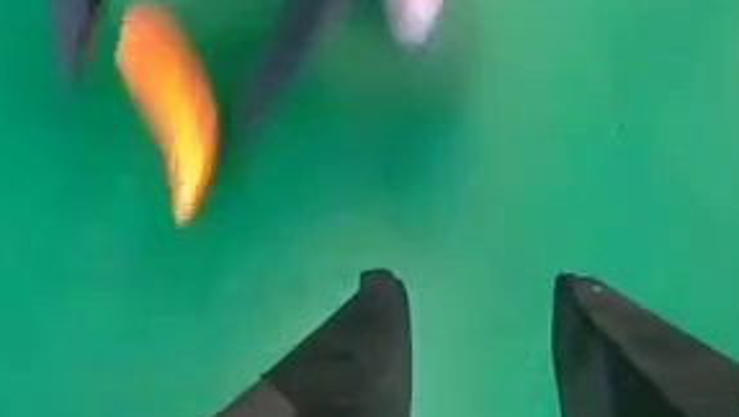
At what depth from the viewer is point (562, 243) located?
242 millimetres

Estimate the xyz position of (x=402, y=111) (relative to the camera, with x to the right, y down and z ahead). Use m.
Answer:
(0.010, -0.029, 0.248)

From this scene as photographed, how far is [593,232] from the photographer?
0.245 m

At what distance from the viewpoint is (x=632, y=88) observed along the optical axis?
27.4cm

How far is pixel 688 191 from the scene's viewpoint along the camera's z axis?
26.1 cm

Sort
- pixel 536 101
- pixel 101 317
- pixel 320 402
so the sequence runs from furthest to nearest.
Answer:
pixel 536 101
pixel 101 317
pixel 320 402

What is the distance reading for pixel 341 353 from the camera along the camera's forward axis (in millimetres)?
83

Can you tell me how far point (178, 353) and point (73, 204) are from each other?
47 mm

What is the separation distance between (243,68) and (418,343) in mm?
93

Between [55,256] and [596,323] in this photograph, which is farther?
[55,256]

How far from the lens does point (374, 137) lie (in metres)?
0.242

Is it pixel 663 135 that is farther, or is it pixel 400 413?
pixel 663 135

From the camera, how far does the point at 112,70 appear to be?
0.231 metres

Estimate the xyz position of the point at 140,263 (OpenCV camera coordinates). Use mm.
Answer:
(-56, 13, 210)

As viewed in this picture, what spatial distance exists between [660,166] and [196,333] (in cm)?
15.2

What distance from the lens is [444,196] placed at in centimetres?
23.9

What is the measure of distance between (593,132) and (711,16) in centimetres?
8.1

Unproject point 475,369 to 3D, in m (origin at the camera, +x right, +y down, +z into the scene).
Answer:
(0.028, 0.042, 0.218)

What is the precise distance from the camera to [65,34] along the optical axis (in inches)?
8.12

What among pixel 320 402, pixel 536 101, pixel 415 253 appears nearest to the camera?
pixel 320 402

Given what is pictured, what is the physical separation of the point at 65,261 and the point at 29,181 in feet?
0.077

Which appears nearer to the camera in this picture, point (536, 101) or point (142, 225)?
point (142, 225)
